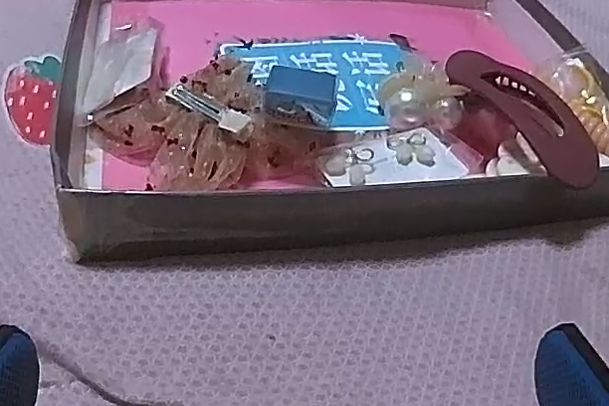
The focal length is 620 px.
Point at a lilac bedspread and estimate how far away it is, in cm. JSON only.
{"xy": [284, 329], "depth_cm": 22.8}
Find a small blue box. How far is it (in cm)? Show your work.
Location: (300, 92)
Endpoints: (263, 88), (336, 102)
Span in pixels = √((336 - 263)² + (102 - 88)²) = 74 px
Actual span ≈ 3.2 cm
Depth = focal length · actual span / span in pixels = 620 · 3.2 / 74 = 26.8 cm
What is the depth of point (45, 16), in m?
0.362
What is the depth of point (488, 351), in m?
0.230
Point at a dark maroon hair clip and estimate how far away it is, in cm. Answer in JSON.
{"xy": [533, 121], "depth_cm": 27.0}
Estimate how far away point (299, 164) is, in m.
0.288
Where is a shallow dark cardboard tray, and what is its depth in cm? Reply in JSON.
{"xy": [341, 219], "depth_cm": 24.8}
